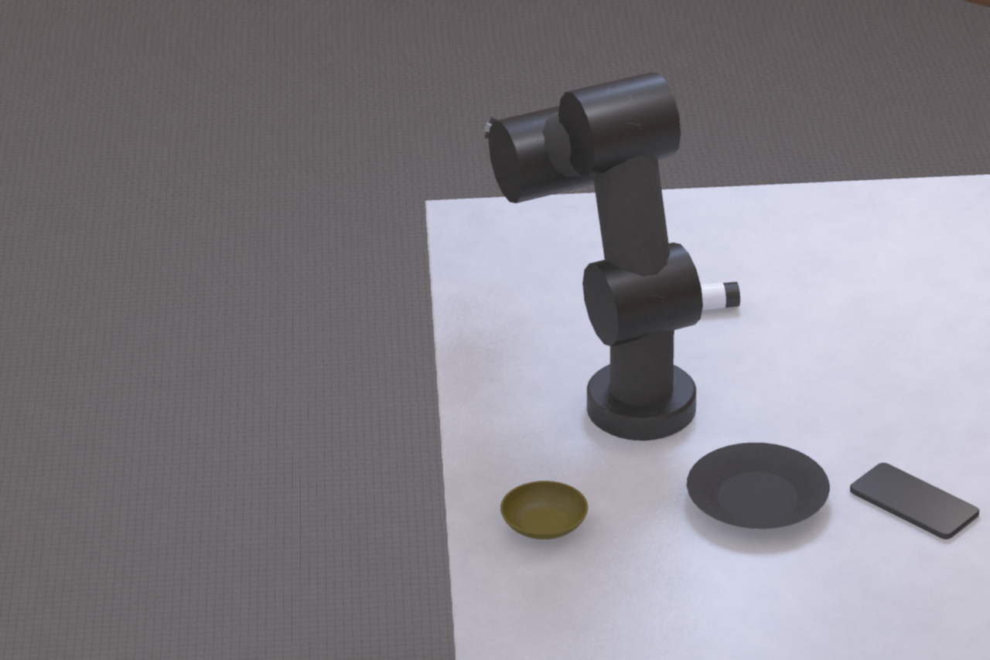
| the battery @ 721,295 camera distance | 3.88 m |
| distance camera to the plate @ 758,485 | 3.58 m |
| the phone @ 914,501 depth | 3.54 m |
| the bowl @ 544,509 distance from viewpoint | 3.55 m |
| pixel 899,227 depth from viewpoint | 4.05 m |
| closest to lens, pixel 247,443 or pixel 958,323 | pixel 958,323 |
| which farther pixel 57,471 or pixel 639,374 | pixel 57,471 |
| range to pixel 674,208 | 4.11 m |
